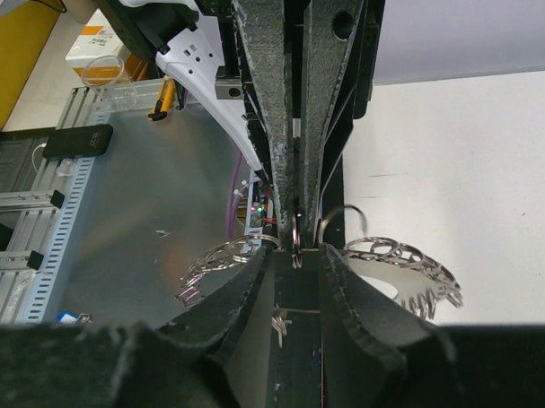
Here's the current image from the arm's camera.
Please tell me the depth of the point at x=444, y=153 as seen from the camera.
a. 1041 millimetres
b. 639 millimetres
b
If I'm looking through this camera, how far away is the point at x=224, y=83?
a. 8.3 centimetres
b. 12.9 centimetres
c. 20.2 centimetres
c
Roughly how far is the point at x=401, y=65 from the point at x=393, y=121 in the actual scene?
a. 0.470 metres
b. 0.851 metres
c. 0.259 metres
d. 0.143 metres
d
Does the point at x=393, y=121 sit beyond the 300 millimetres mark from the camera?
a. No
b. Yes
b
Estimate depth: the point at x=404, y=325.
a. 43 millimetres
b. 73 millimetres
b
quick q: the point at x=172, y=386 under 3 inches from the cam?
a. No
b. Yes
b
